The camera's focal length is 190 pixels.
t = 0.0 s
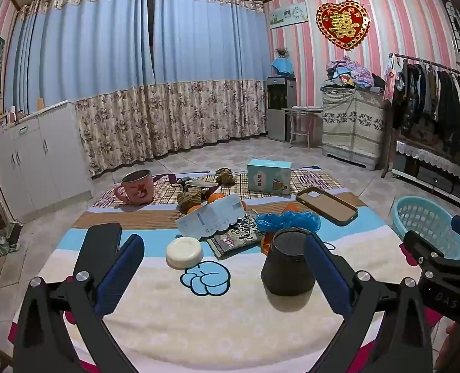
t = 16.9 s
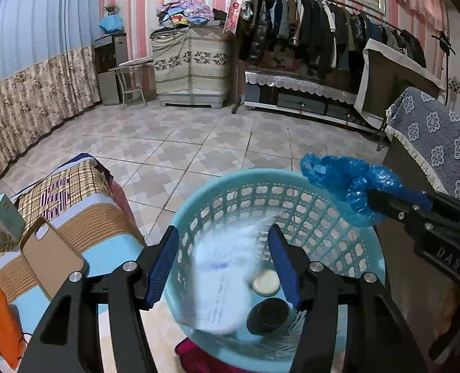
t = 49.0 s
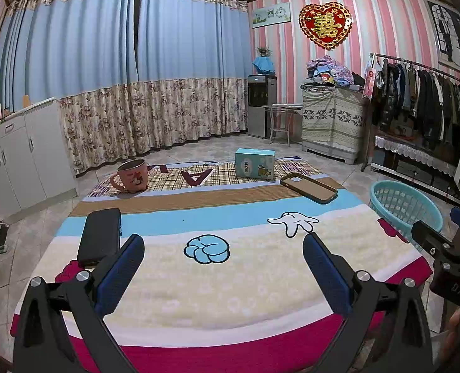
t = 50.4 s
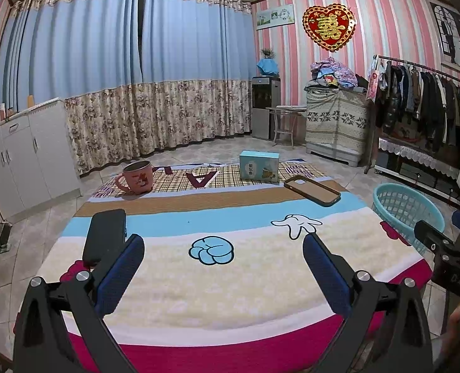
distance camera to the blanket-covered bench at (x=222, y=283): 240 mm.
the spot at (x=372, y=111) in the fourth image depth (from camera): 1709 mm.
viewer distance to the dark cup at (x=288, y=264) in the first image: 200 mm.
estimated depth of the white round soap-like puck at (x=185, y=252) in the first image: 283 mm.
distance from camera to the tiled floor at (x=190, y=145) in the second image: 1300 mm.
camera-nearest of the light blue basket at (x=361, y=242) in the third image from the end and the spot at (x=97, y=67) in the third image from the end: The light blue basket at (x=361, y=242) in the third image from the end.
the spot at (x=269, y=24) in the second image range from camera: 1184 mm.
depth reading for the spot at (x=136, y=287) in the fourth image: 222 mm.
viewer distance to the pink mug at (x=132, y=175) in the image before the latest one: 435 mm.
